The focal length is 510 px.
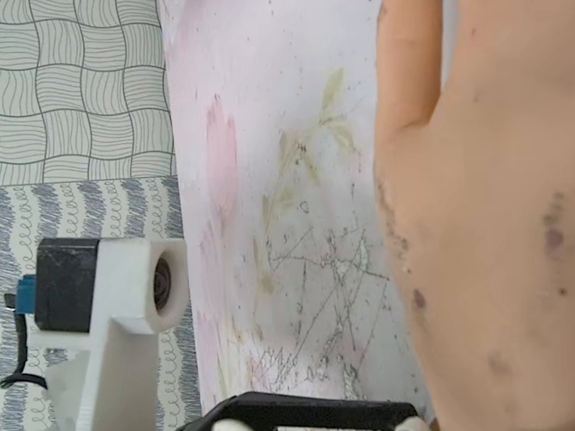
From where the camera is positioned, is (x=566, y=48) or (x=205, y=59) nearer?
(x=566, y=48)

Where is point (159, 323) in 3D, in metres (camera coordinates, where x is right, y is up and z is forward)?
(-0.045, -0.035, 0.179)

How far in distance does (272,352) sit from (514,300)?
30.2 centimetres

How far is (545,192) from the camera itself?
3.37 inches

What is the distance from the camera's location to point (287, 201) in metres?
0.319

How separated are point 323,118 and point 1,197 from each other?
561 mm

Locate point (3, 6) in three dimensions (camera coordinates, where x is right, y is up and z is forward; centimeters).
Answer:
(-37.9, 26.0, 67.5)

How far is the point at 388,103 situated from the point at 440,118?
0.065 ft

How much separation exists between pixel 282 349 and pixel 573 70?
0.300 m

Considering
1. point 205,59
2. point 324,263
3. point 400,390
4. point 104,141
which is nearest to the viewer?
point 400,390

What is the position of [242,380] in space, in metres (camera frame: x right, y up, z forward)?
(-0.042, -0.142, 0.470)

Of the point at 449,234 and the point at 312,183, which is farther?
the point at 312,183

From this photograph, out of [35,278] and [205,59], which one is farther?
[205,59]

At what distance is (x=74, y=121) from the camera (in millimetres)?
696

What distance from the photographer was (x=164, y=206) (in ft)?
2.404

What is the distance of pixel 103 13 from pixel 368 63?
619 millimetres

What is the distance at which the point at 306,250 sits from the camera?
297 mm

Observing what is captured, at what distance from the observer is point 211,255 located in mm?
542

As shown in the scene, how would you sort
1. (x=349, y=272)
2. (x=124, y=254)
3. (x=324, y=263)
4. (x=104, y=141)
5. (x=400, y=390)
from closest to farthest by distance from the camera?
(x=124, y=254) < (x=400, y=390) < (x=349, y=272) < (x=324, y=263) < (x=104, y=141)

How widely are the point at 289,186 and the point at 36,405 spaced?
1.774ft

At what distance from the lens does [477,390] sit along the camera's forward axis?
98mm

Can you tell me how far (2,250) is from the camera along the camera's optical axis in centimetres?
65.7

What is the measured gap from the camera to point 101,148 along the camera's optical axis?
0.707 metres
